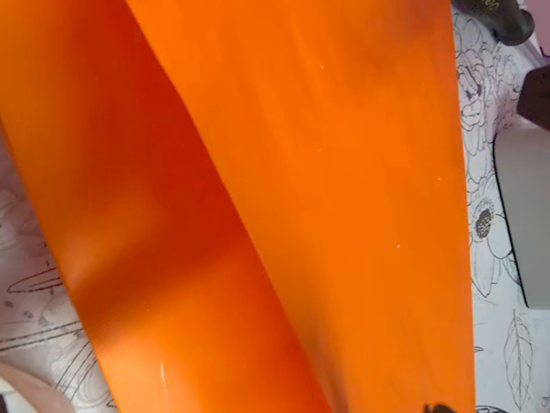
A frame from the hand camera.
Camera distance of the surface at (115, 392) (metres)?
Close to 0.134 metres.
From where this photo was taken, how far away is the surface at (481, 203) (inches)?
About 12.6 inches.
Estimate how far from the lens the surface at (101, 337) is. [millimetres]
The surface at (101, 337) sits about 129 millimetres away.
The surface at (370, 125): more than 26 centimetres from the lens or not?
no
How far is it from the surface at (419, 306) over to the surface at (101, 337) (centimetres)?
Approximately 12.5 centimetres.
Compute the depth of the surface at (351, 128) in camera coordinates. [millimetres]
165 millimetres from the camera.
